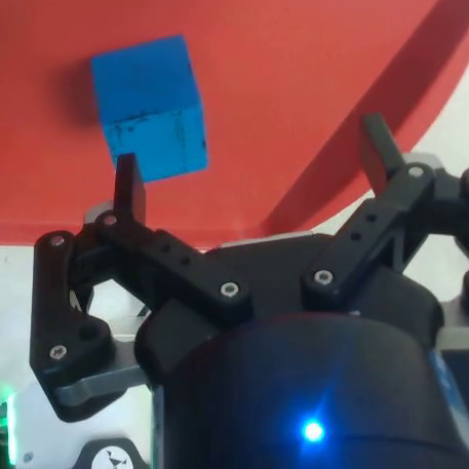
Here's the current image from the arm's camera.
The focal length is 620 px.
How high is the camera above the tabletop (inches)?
9.9 inches

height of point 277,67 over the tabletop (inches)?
0.0 inches

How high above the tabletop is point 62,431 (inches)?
3.5 inches

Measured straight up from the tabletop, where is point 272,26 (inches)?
0.0 inches

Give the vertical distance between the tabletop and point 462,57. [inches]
0.9 inches

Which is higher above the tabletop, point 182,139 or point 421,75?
point 182,139

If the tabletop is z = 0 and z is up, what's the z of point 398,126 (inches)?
1.0 inches

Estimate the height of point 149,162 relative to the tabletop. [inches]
2.2 inches

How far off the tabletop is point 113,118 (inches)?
2.0 inches

